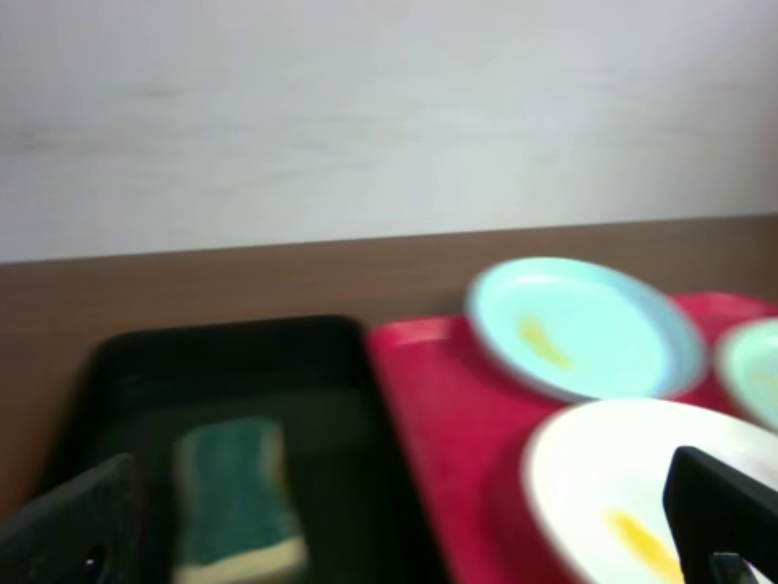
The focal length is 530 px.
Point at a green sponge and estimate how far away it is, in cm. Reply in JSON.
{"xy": [240, 541], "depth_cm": 24.8}
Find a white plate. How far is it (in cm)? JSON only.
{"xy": [600, 448], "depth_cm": 34.1}
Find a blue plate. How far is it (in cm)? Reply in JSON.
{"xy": [587, 333], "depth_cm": 46.3}
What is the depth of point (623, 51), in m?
0.65
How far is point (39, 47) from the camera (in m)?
0.48
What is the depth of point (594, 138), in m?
0.69
